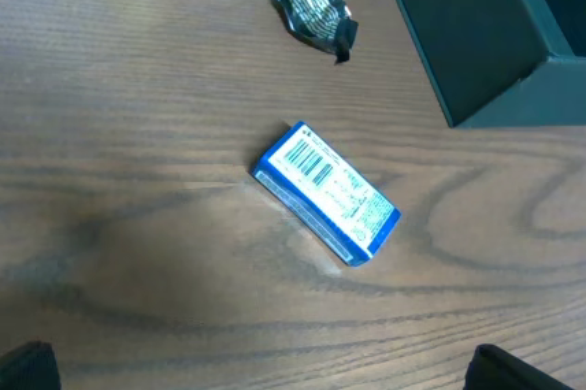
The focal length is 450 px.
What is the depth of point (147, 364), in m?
0.191
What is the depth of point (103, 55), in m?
0.240
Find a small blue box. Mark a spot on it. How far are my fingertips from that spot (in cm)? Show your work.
Where the fingertips would meet: at (253, 367), depth ≈ 9.5 cm
Small blue box: at (301, 170), depth ≈ 23.0 cm
Ahead = object depth − fingertip depth = 23.0 − 9.5 = 13.5 cm
Right of the fingertips ≈ 2.3 cm
Down from the fingertips ≈ -5.4 cm
Distance = √(ahead² + right² + down²) = √(13.5² + 2.3² + (-5.4)²) = 14.7 cm
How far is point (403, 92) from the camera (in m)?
0.314
